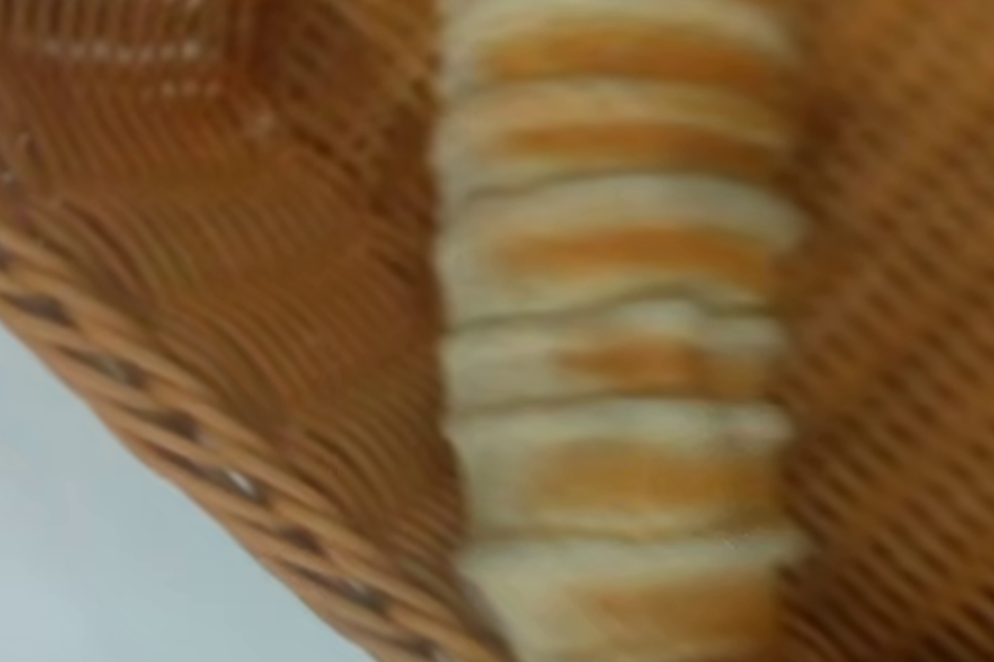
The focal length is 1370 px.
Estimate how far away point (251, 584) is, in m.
0.31
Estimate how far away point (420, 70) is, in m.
0.27
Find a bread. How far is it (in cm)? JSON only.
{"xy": [623, 230], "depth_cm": 21.5}
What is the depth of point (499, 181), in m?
0.22
